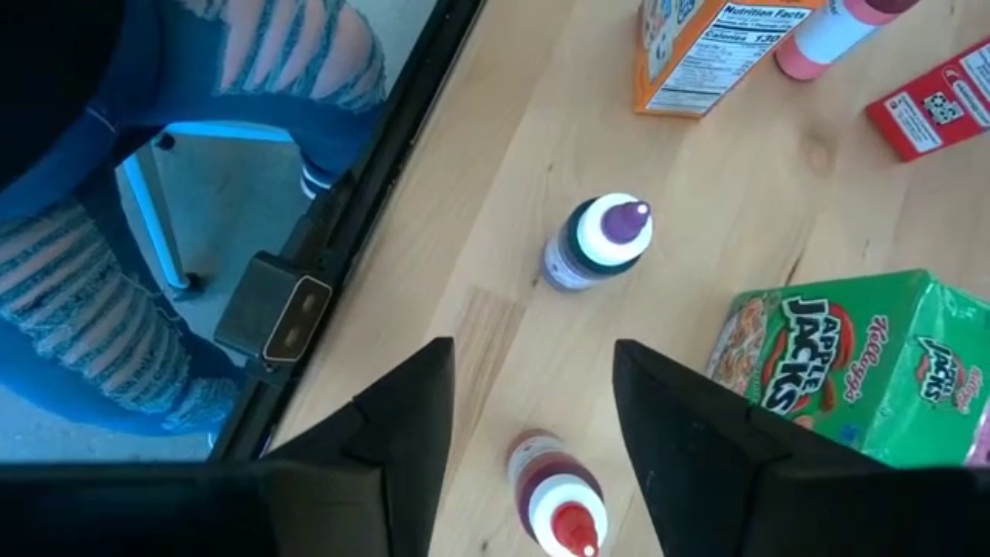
**Question:** Given a maximum fingertip travel of 9 inches, is the green cereal box seen at (x=857, y=353) within reach of the gripper?
(1) Yes
(2) No
**Answer:** 1

**Question:** Quick check: if the gripper pushes 1 inch straight ahead, do the fingertips stop short of the red-capped bottle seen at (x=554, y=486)?
(1) Yes
(2) No
**Answer:** 1

**Question:** To put the orange box seen at (x=706, y=37) where the red-capped bottle is, should it go right or left in the photo?
(1) right
(2) left
**Answer:** 2

**Question:** On screen, must the orange box seen at (x=706, y=37) move down or up to reach the red-capped bottle?
(1) up
(2) down
**Answer:** 2

